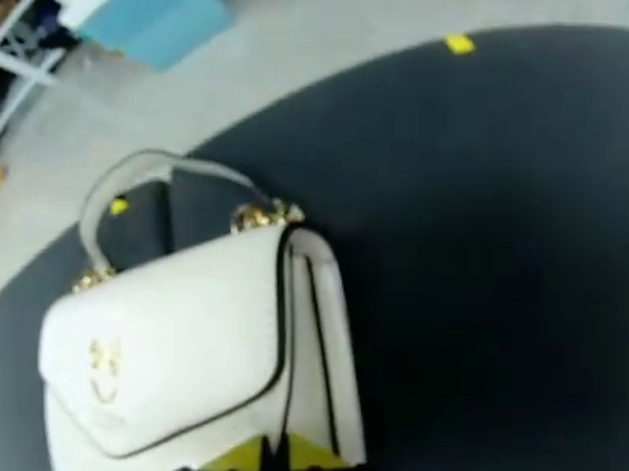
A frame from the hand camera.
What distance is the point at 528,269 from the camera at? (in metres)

Roughly 0.145 m.

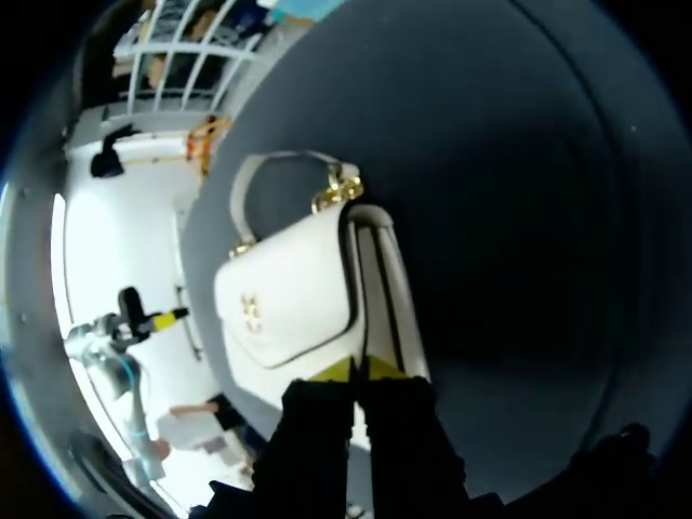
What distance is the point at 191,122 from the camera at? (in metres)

Roughly 2.123 m.

